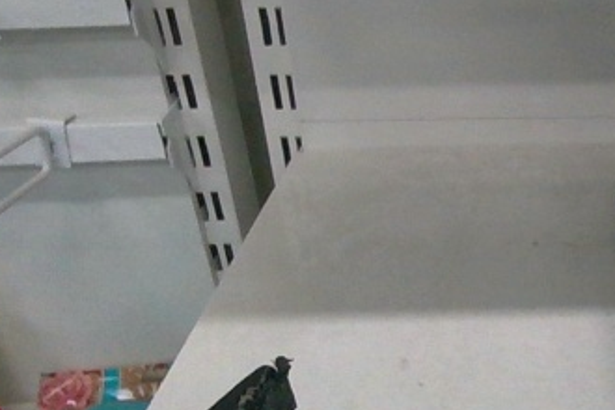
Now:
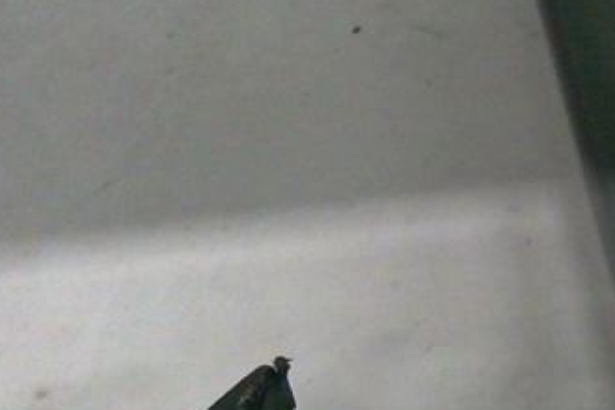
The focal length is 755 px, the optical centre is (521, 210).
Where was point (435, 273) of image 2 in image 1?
[570, 332]
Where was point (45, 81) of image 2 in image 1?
[392, 256]
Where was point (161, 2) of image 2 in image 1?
[441, 228]
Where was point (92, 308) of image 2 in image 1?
[424, 335]
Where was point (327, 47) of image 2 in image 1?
[521, 250]
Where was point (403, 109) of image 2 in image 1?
[557, 275]
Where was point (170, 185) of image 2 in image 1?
[452, 296]
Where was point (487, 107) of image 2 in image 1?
[597, 276]
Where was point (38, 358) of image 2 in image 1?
[404, 349]
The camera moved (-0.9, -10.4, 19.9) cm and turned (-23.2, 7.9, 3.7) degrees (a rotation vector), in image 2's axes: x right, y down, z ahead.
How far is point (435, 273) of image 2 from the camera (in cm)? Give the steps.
Match in image 1: (570, 332)
Lens distortion: small
Without the rotation = (570, 332) rotated by (23.2, -7.9, -3.7) degrees = (462, 21)
Shift in y = 21 - 273 = -252 px
Pixels from centre = 21 - 210 = -189 px
Depth = (focal length × move down - pixels from centre × move ahead) / shift = (755 × (-10.4) - (-189) × 19.9) / (-252) = (-7852 - (-3761.1)) / (-252) = -4090.9 / (-252) = 16.2 cm
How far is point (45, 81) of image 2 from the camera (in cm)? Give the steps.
Match in image 1: (392, 256)
Lens distortion: small
Without the rotation = (392, 256) rotated by (23.2, -7.9, -3.7) degrees = (262, -52)
Shift in x = 262 - 45 = 217 px
Pixels from centre = 262 - 521 = -259 px
Depth = (focal length × move right - pixels from centre × move ahead) / shift = (755 × (-0.9) - (-259) × 19.9) / 217 = (-679.5 - (-5154.1)) / 217 = 4474.6 / 217 = 20.6 cm
